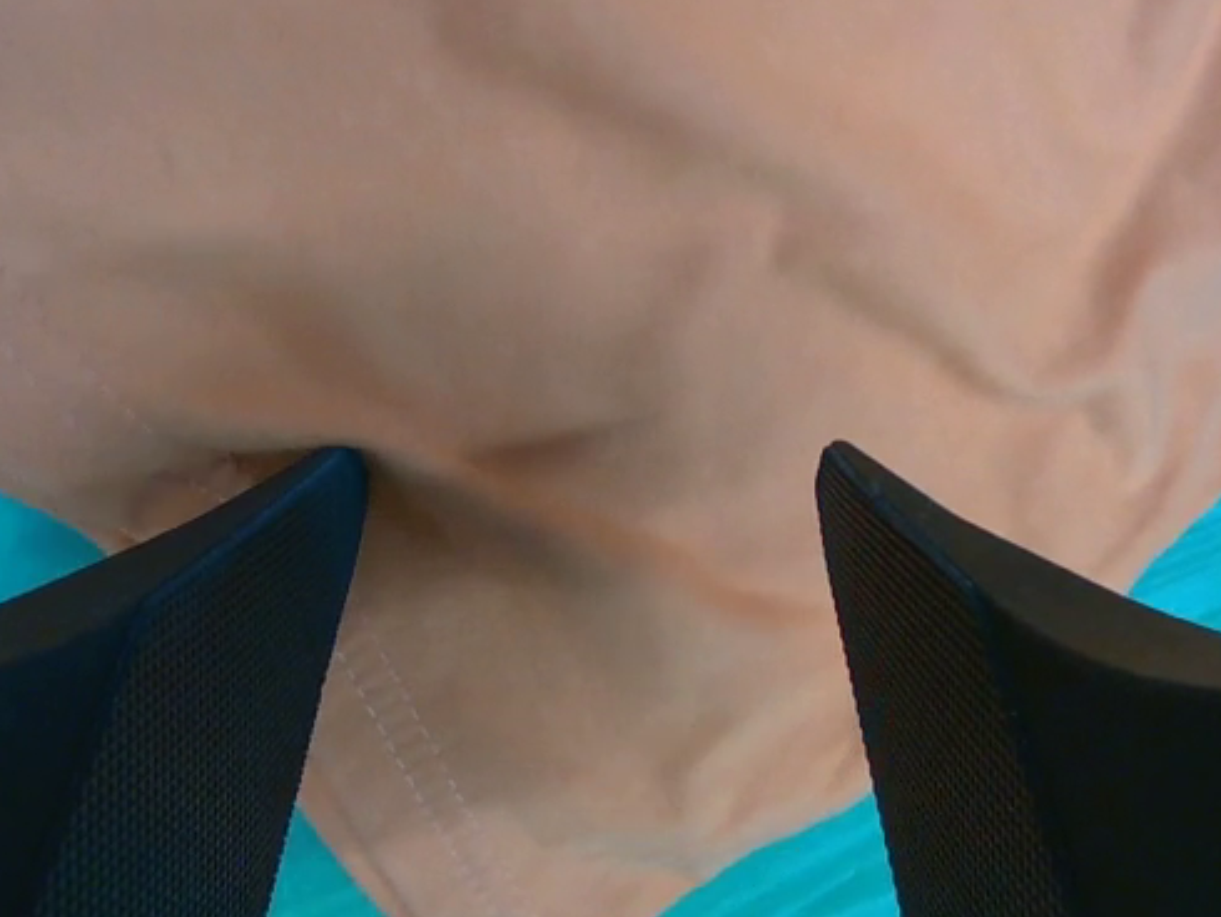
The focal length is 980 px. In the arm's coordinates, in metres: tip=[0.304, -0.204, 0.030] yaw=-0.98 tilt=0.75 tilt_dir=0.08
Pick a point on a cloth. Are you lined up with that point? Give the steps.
Cloth: at (584, 128)
Spot straight below the gripper: (540, 429)
Offset right in the image ≈ 0.008 m
Offset up in the image ≈ 0.050 m
Image right, in the arm's axes = (cos(yaw), sin(yaw)) = (cos(-0.98), sin(-0.98)) = (0.557, -0.830)
Image up, in the arm's axes = (-sin(yaw), cos(yaw)) = (0.830, 0.557)
Move = offset right * image right + offset up * image up = 0.008 * (0.557, -0.830) + 0.050 * (0.830, 0.557) = (0.046, 0.021) m
New position = tip + move = (0.304, -0.204) + (0.046, 0.021) = (0.350, -0.183) m
Length of the move = sqrt(0.046^2 + 0.021^2) = 0.051 m
Lined up (within 0.02 m)? 0.051 >= 0.02, so no
